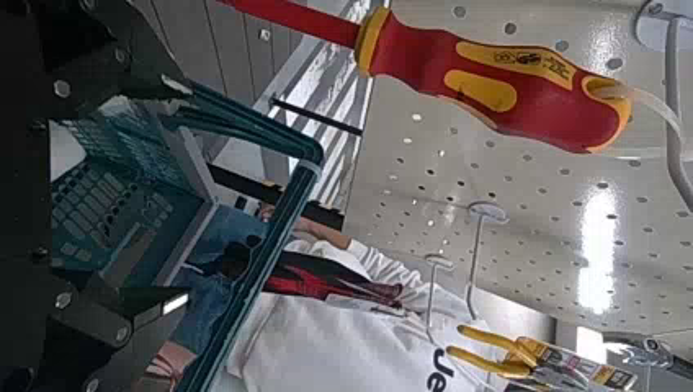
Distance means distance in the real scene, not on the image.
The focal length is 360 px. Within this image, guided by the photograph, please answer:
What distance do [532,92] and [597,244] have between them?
0.266m

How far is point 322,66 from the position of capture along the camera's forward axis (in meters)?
3.115

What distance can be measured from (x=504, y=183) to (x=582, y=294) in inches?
8.35

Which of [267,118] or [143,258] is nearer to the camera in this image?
[267,118]

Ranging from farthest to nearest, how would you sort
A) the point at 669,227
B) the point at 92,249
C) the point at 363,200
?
1. the point at 363,200
2. the point at 92,249
3. the point at 669,227

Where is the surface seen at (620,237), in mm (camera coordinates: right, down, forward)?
(231, 32, 299)

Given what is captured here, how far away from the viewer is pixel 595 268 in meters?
0.350

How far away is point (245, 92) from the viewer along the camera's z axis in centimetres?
66.6

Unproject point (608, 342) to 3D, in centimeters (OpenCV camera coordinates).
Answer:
(19.7, 10.8, 26.6)

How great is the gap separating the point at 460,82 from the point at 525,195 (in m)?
0.205

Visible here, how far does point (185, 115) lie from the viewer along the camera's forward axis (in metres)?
0.236

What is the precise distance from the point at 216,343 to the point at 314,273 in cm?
23.3

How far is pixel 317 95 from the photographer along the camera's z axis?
311.5cm

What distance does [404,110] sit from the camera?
10.66 inches

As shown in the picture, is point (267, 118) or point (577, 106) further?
point (267, 118)

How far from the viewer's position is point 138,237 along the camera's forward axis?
0.325 meters

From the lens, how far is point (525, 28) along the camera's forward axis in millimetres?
190

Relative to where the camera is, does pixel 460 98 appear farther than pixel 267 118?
No

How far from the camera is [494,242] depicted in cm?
38.0

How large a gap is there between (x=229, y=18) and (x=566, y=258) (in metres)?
0.549

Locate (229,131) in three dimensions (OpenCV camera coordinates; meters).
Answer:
(-0.077, -0.045, 0.229)

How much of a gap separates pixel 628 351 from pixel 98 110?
440 mm

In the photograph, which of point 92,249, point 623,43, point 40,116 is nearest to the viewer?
point 40,116
